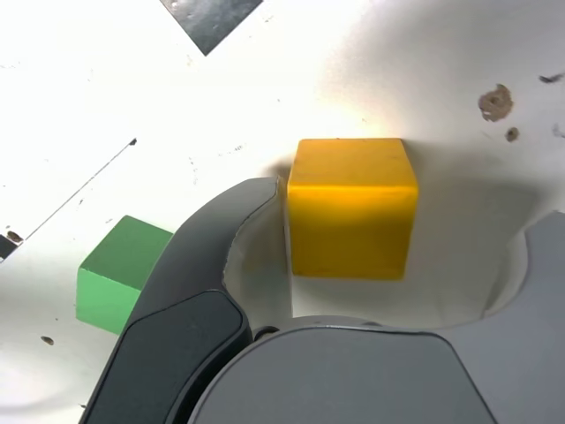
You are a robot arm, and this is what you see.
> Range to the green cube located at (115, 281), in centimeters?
approx. 14.7 centimeters
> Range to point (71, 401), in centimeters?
approx. 31.5 centimeters
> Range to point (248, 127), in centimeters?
approx. 14.2 centimeters
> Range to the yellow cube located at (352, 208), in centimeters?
approx. 10.7 centimeters
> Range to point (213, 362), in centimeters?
approx. 6.2 centimeters
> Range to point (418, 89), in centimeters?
approx. 12.4 centimeters
